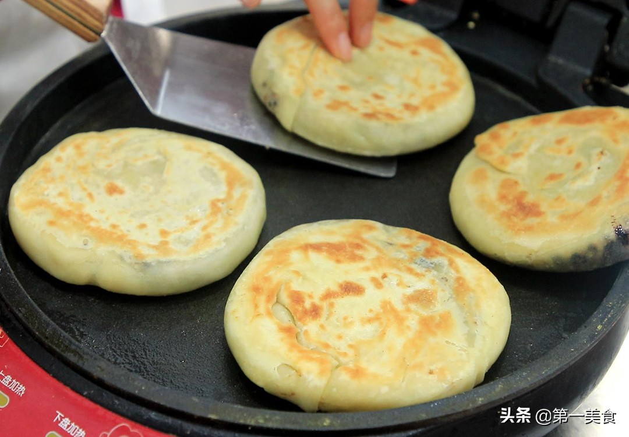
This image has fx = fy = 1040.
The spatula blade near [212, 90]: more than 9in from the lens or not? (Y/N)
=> Y
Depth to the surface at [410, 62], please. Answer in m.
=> 0.445m
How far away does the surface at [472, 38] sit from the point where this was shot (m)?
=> 0.474m
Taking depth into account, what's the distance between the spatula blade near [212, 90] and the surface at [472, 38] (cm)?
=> 12.3cm
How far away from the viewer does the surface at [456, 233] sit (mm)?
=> 403mm
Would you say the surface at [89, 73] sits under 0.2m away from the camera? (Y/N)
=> N
